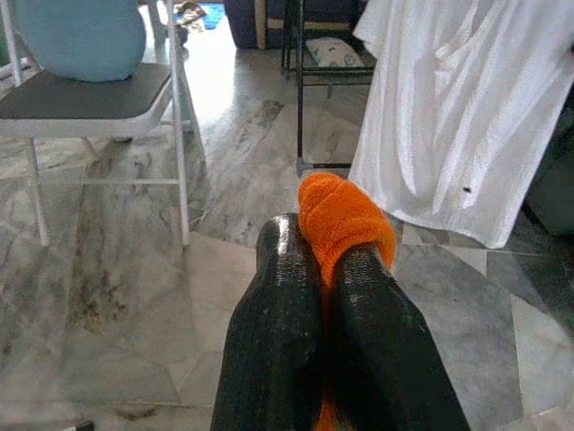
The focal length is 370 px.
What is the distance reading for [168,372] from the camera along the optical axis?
2.747ft

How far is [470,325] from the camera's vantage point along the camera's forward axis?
93.6cm

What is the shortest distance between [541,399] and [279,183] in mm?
938

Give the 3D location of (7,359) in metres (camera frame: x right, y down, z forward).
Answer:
(-0.659, 0.340, 0.845)

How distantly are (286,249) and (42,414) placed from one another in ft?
3.19

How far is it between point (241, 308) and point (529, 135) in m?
0.88

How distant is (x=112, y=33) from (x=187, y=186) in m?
0.52

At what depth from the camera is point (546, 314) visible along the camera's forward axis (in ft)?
3.15

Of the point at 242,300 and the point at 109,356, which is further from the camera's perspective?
the point at 109,356

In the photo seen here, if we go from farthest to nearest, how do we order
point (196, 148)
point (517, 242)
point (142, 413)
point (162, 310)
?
point (196, 148)
point (517, 242)
point (162, 310)
point (142, 413)

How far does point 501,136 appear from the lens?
2.527ft

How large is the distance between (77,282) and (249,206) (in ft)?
1.78

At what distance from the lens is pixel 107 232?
1.11 m

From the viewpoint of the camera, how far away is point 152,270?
1.02 m

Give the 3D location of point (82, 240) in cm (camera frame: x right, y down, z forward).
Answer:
(-62.4, 7.7, 108.7)

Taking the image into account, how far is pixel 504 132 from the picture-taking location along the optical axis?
763 mm

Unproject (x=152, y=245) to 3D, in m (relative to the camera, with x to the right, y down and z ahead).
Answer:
(-0.409, 0.093, 1.080)

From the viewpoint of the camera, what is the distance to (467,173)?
0.83 metres

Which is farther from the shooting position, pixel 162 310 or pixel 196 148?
pixel 196 148

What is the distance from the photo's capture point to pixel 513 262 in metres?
1.08

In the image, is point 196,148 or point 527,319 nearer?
point 527,319

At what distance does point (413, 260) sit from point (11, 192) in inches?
52.49

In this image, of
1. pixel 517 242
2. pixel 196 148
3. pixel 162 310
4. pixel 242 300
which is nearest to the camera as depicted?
pixel 242 300
